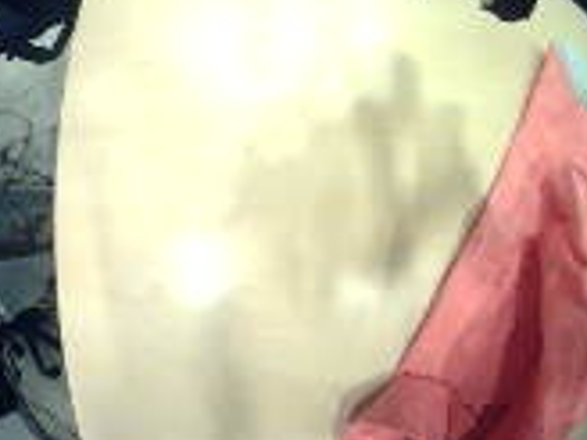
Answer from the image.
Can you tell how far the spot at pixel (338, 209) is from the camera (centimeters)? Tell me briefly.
About 16.7cm.
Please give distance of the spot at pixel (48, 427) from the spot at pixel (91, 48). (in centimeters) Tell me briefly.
~199.5cm
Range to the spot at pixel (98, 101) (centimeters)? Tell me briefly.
It's roughly 15.8cm from the lens.
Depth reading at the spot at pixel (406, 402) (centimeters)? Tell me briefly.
Depth: 15.1cm.
